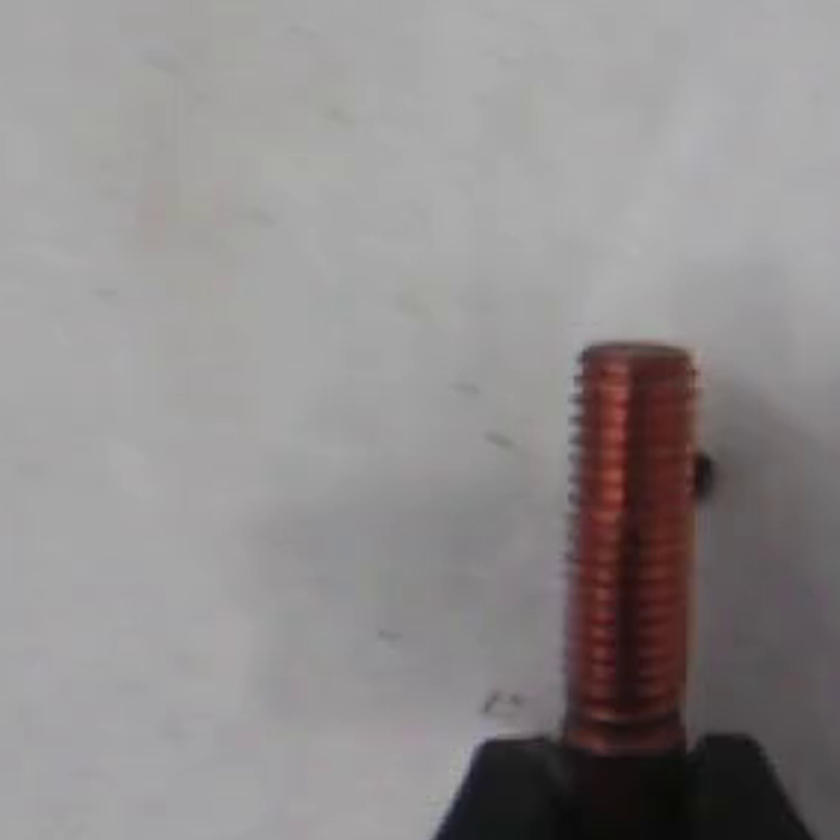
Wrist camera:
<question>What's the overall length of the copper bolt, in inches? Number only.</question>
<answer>1.1</answer>
